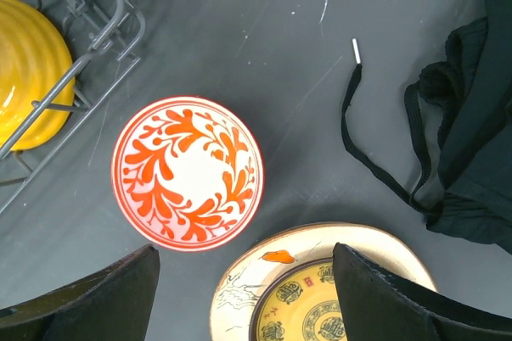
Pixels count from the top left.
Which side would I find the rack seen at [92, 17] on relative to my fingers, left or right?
left
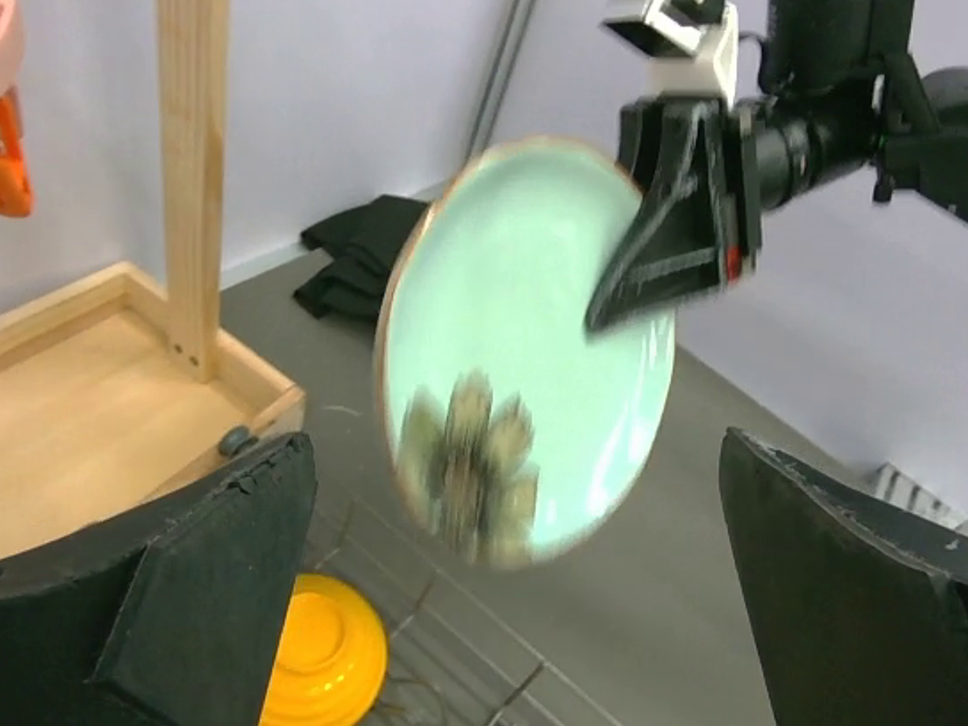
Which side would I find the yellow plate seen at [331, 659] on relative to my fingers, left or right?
left
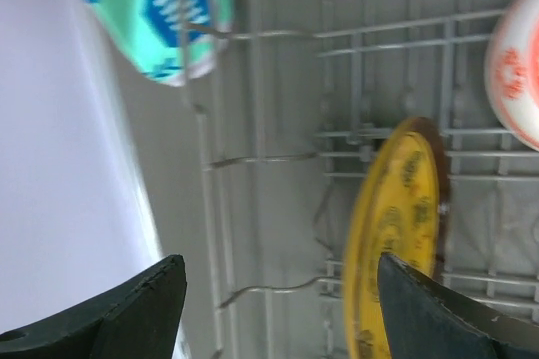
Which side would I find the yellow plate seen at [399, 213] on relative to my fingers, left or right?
right
